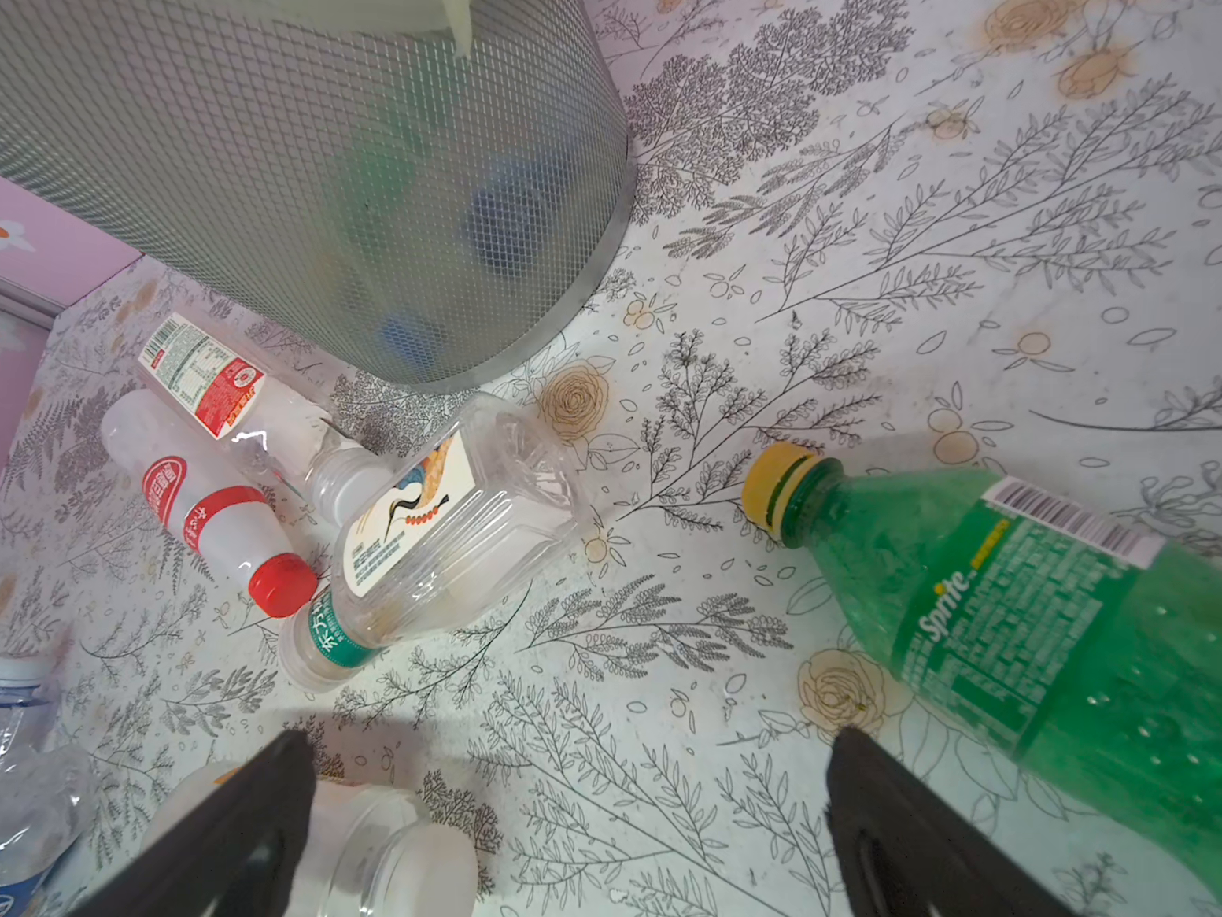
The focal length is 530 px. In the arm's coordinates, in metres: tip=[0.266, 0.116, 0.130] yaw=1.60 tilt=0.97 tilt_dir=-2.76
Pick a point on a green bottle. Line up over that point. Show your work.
Green bottle: at (1092, 654)
Going straight down, the gripper lands at: (715, 735)
Offset right in the picture ~ 0.094 m
Offset up in the picture ~ 0.016 m
Picture right, in the arm's axes = (cos(yaw), sin(yaw)) = (cos(1.60), sin(1.60)) = (-0.029, 1.000)
Picture up, in the arm's axes = (-sin(yaw), cos(yaw)) = (-1.000, -0.029)
Move = offset right * picture right + offset up * picture up = 0.094 * (-0.029, 1.000) + 0.016 * (-1.000, -0.029) = (-0.019, 0.094) m
New position = tip + move = (0.266, 0.116) + (-0.019, 0.094) = (0.247, 0.210) m
Distance to move = sqrt((-0.019)**2 + 0.094**2) = 0.096 m
Lined up already (within 0.02 m)? 0.096 >= 0.02, so no
